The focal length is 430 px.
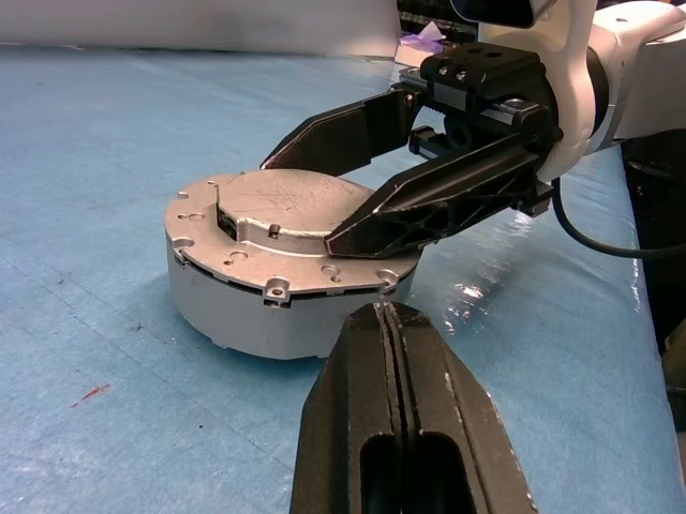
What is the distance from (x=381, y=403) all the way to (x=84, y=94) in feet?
1.325

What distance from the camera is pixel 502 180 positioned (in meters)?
0.135

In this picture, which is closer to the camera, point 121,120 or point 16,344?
point 16,344

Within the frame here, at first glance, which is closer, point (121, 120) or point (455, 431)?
point (455, 431)

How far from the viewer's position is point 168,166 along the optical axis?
26.4cm

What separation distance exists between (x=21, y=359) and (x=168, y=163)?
0.559ft

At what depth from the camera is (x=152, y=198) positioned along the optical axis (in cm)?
22.5

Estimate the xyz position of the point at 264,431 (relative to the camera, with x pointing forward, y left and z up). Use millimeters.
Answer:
(118, 22, -48)

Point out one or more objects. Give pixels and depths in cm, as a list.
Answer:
- motor housing (235, 312): 12.1 cm

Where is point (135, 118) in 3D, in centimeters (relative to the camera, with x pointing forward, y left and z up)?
(32.9, 16.3, 11.4)

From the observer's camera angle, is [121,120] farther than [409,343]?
Yes

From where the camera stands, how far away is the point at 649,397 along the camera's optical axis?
16.4 centimetres

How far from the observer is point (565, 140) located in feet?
0.514

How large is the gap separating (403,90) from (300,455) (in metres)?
0.156

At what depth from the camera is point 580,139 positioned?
157 mm

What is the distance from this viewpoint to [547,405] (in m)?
0.147

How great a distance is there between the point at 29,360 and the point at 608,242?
32.7cm

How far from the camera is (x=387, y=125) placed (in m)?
0.183
